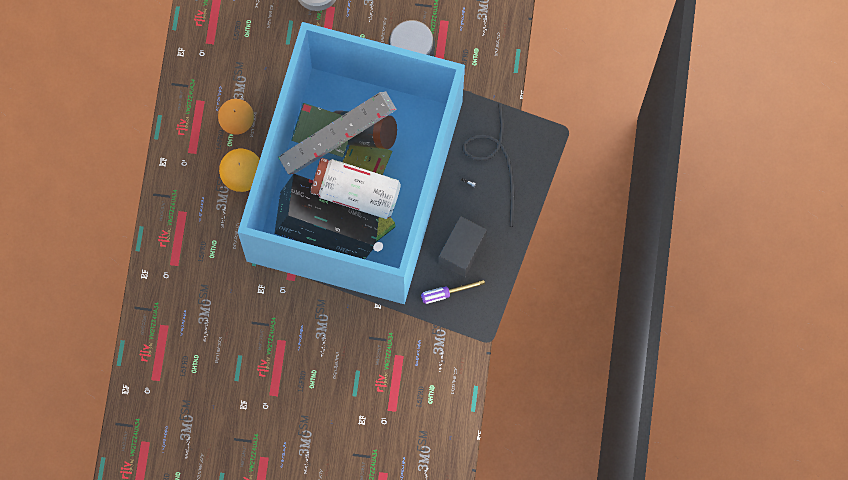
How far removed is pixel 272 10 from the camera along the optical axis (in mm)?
4270

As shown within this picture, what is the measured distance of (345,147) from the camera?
4.078 meters

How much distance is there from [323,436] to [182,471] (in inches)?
10.21

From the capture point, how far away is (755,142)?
496.1 cm

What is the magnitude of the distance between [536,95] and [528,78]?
43mm

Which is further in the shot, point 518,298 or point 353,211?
point 518,298

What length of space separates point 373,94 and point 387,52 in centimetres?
21.2

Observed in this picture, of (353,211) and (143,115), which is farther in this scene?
(143,115)

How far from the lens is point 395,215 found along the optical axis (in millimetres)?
4171

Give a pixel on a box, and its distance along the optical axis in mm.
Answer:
[337, 133], 3982 mm

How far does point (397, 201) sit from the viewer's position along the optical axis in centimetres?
417.7

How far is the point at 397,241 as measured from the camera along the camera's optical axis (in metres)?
4.159

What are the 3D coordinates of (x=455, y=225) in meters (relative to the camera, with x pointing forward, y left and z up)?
(4.105, -0.057, 0.026)

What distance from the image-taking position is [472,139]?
420.4cm

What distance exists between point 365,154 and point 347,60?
0.175m

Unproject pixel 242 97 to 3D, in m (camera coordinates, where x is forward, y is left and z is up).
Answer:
(4.228, 0.338, 0.266)

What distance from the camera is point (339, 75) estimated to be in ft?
13.895

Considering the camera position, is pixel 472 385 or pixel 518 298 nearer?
pixel 472 385
